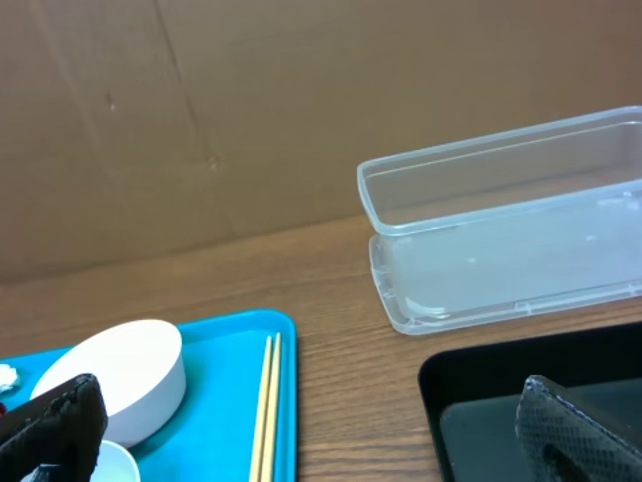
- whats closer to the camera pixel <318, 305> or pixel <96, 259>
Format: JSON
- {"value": "pixel <318, 305>"}
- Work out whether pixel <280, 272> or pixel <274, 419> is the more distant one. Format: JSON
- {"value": "pixel <280, 272>"}
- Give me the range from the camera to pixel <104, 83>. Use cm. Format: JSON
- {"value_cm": 54.5}
